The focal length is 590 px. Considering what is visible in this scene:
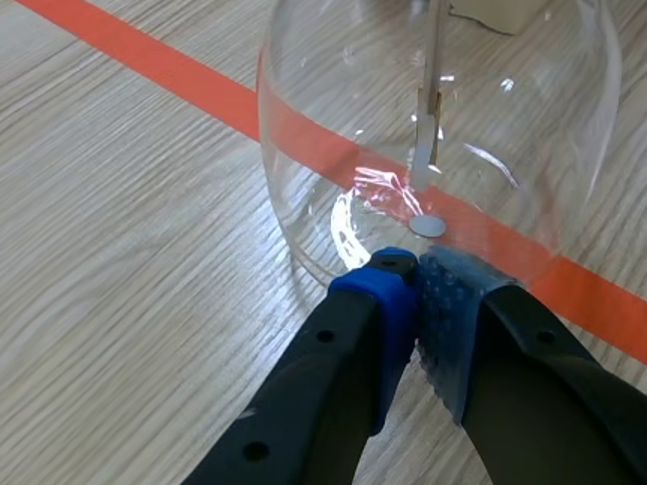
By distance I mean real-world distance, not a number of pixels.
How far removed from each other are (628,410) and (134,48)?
0.252 meters

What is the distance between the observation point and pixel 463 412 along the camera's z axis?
111 mm

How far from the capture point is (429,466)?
0.153 meters

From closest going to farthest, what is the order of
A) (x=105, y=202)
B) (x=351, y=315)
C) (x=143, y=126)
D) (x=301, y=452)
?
(x=301, y=452), (x=351, y=315), (x=105, y=202), (x=143, y=126)

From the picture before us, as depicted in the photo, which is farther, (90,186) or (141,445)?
(90,186)

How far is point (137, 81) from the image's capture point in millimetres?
252

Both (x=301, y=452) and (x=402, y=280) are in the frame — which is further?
(x=402, y=280)

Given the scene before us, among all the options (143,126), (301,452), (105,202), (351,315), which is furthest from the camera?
(143,126)

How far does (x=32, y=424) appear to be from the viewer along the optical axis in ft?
0.560

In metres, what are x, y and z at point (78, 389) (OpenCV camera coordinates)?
(-0.071, 0.043, 0.175)

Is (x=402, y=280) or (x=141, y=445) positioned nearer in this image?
(x=402, y=280)

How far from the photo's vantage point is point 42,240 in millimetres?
208

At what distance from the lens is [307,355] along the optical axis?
0.282 ft

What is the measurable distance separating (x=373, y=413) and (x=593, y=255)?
113 millimetres

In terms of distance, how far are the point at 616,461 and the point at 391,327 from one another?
50mm

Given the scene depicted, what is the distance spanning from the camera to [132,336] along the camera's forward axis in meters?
0.183

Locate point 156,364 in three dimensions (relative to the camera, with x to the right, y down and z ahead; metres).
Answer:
(-0.049, 0.036, 0.177)

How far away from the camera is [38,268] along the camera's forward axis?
0.201 metres

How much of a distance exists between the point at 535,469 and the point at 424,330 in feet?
0.132

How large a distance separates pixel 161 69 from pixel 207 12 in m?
0.042

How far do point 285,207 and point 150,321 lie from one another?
0.055 m

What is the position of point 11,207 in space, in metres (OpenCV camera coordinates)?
(-0.111, -0.012, 0.218)

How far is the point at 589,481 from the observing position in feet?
0.232
